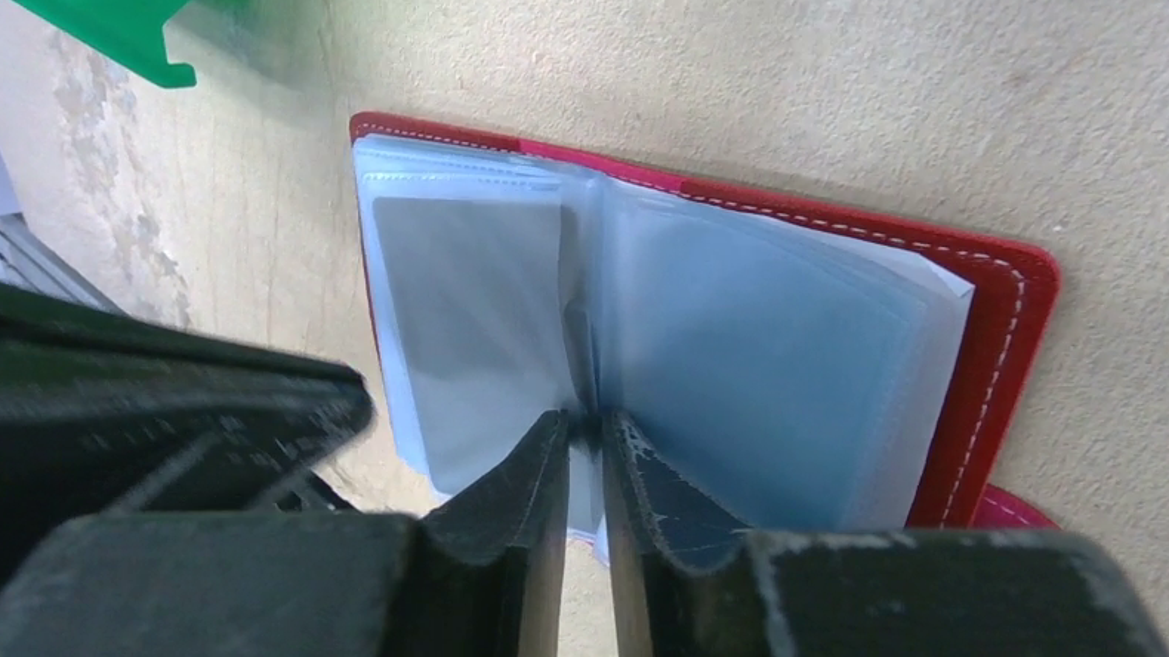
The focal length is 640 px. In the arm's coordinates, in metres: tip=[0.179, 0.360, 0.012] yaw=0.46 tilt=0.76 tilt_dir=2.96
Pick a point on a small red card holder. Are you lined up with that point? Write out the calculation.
Small red card holder: at (1008, 267)
Spot straight below the gripper: (609, 414)
Error right in the picture: about 0.073 m
Error up in the picture: about 0.053 m
Picture right, in the arm's axes = (cos(yaw), sin(yaw)) = (cos(0.46), sin(0.46)) = (0.896, 0.444)
Picture up, in the arm's axes = (-sin(yaw), cos(yaw)) = (-0.444, 0.896)
Move = error right * picture right + error up * picture up = 0.073 * (0.896, 0.444) + 0.053 * (-0.444, 0.896) = (0.042, 0.080) m
Goal = tip + move = (0.179, 0.360) + (0.042, 0.080) = (0.221, 0.440) m
Length of the move = sqrt(0.042^2 + 0.080^2) = 0.090 m
Lined up (within 0.02 m)? 0.090 >= 0.02, so no
